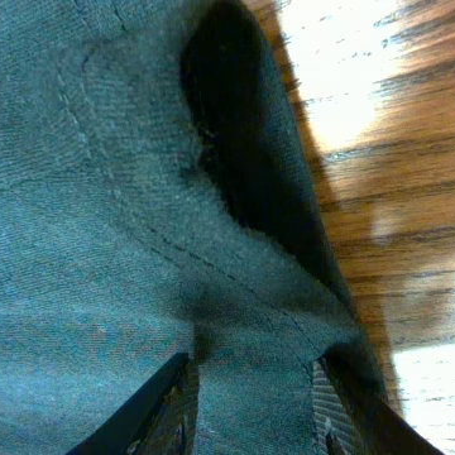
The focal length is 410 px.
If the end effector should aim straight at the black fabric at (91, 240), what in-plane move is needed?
left: 1.4 in / up: 1.2 in
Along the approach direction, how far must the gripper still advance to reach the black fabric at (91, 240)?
~0.4 in
